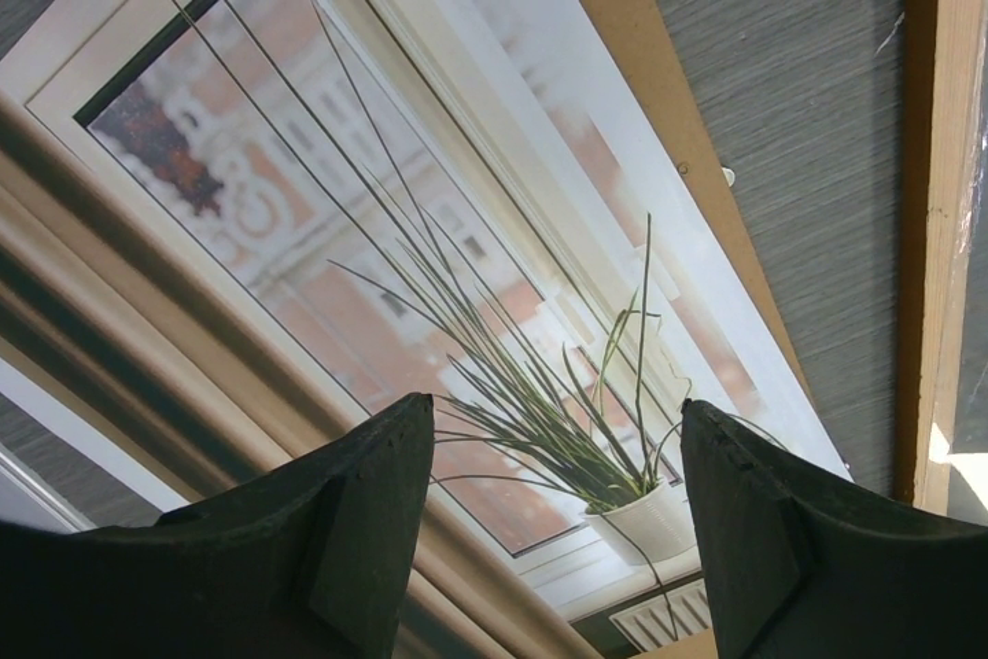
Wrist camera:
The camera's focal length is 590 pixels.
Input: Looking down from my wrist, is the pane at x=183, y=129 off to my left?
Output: yes
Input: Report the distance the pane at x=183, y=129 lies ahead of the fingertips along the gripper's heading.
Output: 10.6 cm
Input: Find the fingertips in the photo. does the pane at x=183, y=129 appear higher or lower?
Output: higher
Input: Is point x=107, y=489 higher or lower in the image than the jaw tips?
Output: lower
